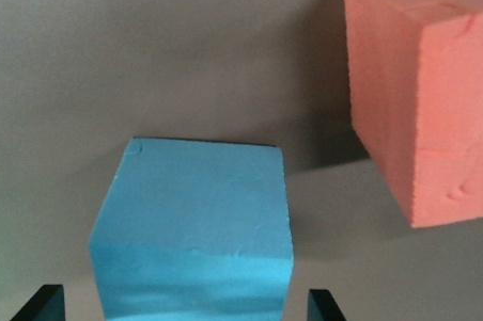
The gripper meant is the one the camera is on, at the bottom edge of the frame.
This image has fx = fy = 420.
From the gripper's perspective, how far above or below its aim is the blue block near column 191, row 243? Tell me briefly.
Looks like 1.5 inches up.
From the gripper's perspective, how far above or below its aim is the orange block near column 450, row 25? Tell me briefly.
Looks like 3.7 inches up.
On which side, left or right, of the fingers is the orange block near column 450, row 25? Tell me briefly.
Right, I think.
